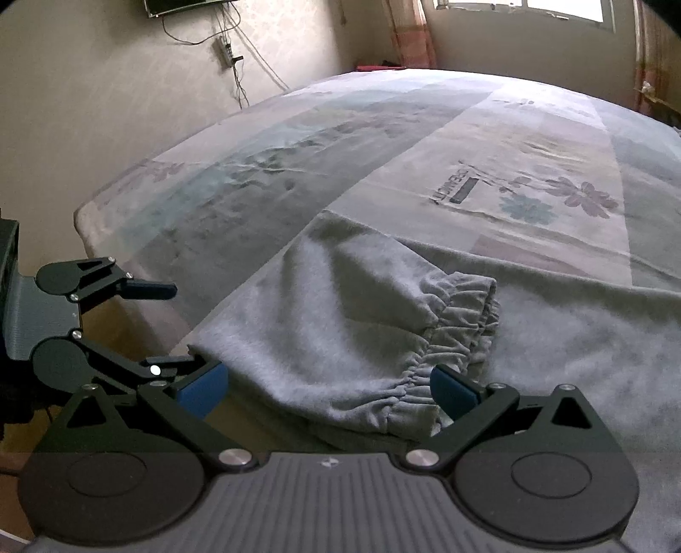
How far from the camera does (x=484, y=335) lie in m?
0.196

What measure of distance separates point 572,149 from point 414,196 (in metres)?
0.367

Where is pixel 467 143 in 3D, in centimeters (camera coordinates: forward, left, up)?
(45.4, -23.3, 24.8)

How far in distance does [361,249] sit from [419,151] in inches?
11.05

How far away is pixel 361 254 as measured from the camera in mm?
268

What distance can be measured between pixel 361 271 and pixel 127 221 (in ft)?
1.724

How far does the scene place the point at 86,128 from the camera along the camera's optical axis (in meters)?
1.028

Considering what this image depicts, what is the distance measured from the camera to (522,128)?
486 millimetres

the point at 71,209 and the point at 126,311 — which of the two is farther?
the point at 71,209

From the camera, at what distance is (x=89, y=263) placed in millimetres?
221

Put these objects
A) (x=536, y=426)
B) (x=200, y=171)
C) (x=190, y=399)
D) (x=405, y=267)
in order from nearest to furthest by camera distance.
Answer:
(x=536, y=426) < (x=190, y=399) < (x=405, y=267) < (x=200, y=171)

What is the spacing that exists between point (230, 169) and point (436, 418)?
57.2cm

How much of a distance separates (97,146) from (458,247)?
1.647 meters

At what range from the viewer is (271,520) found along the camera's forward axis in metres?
0.041

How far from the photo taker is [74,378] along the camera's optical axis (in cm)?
14.4

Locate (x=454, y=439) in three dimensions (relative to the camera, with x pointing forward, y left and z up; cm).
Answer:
(6.4, -2.9, -3.5)

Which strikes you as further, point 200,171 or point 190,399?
point 200,171

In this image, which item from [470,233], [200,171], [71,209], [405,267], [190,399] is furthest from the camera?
[71,209]

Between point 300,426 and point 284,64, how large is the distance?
2301 mm

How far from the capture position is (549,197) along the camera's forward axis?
31.7 cm

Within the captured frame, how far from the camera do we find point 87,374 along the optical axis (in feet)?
0.495

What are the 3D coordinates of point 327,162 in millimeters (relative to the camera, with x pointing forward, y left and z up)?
(476, 1, 204)

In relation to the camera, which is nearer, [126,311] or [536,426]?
[536,426]
